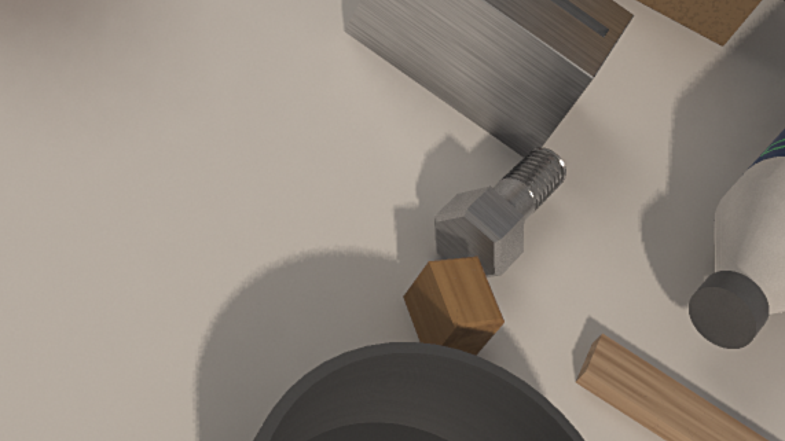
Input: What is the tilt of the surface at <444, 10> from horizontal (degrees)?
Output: approximately 90 deg
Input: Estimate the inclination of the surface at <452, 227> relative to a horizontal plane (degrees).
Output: approximately 90 deg
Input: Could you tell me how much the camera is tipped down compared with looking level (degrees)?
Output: approximately 49 deg
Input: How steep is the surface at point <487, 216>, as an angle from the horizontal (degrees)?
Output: approximately 1 deg
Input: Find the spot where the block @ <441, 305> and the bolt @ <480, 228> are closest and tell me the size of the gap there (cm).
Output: approximately 0.9 cm
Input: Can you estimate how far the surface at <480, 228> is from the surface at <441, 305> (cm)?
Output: approximately 4.0 cm
